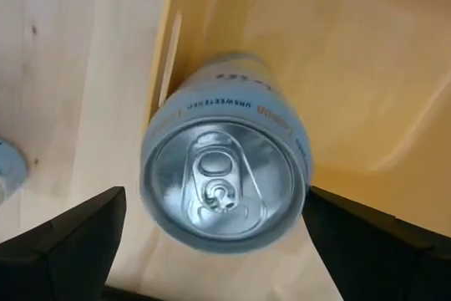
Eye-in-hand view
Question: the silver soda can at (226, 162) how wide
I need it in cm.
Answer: 6cm wide.

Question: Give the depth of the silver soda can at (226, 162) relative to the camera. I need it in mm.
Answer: Approximately 85mm.

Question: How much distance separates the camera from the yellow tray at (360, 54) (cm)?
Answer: About 18cm from the camera.

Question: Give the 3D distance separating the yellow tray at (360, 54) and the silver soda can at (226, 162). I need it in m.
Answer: Around 0.16m, point to point.

